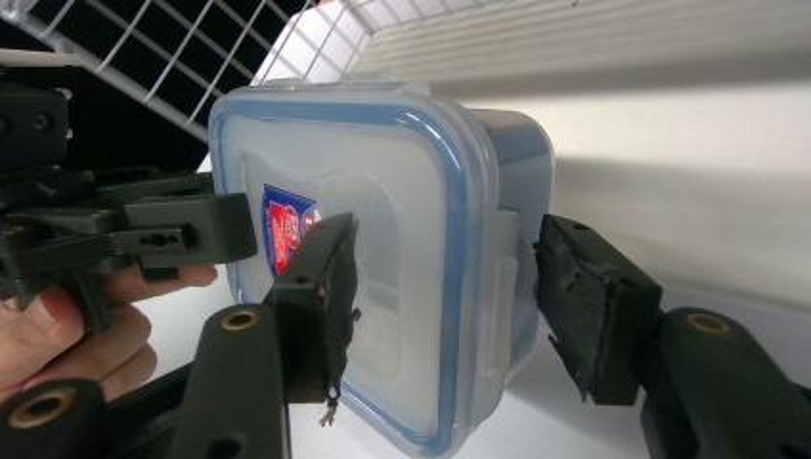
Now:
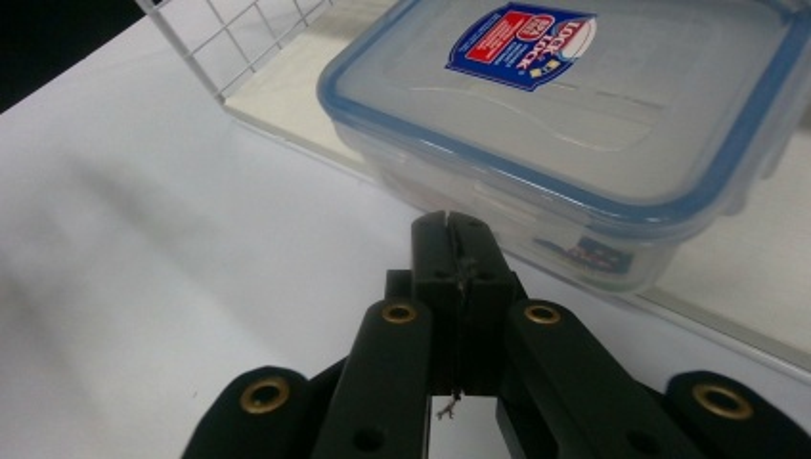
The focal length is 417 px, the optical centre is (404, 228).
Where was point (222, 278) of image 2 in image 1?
hidden
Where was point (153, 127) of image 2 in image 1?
hidden
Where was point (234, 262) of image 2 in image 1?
hidden
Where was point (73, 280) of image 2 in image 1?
hidden
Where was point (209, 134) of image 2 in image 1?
hidden
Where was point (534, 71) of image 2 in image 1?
moved
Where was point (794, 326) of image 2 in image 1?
[731, 266]
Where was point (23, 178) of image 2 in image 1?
hidden
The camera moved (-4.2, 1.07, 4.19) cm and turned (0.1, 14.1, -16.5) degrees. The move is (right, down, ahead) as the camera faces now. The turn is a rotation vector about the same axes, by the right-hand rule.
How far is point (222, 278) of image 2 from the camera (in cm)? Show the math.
Match in image 1: hidden, so can't triangulate
Depth by eye ≈ 19.1 cm
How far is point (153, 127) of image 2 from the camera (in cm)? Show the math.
Match in image 1: hidden, so can't triangulate
Depth by eye ≈ 28.3 cm
